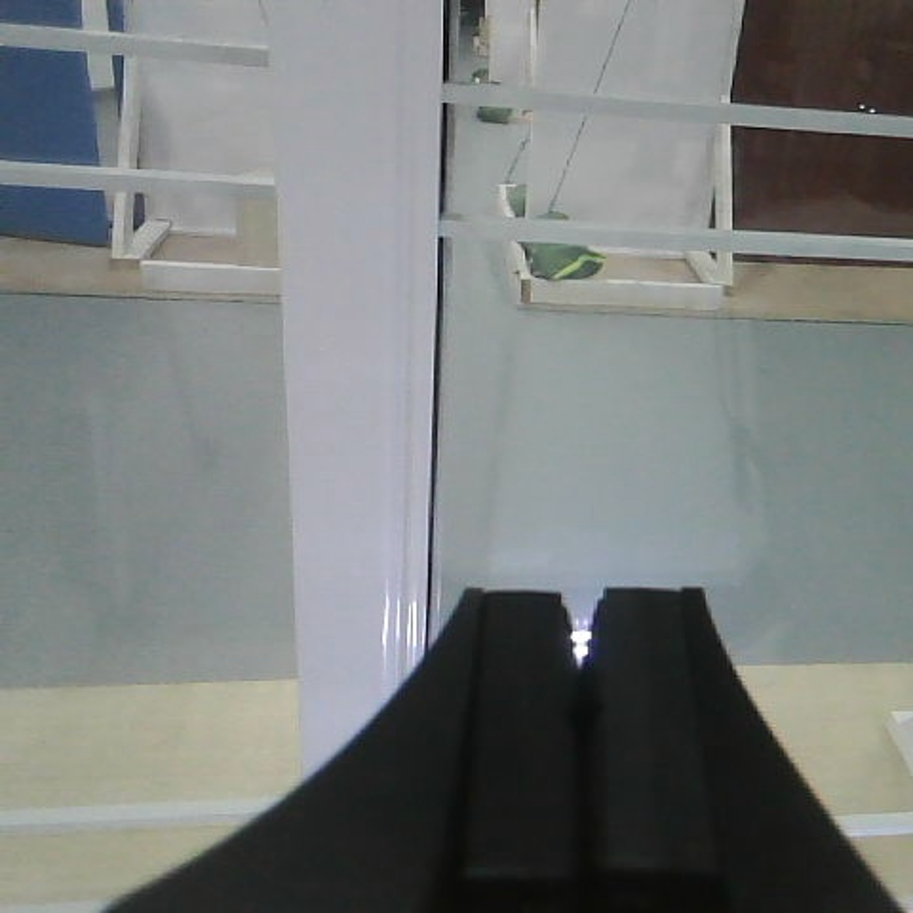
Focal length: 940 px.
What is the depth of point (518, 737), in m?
0.09
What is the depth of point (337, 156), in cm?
45.5
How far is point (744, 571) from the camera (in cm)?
64.3
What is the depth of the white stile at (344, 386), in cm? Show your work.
Physical size: about 7.8 cm
Edges: (286, 386), (432, 386)
Apparent size = 432 - 286 = 146 px
Depth = focal length * physical size / apparent size = 940 * 7.8 / 146 = 50.2 cm
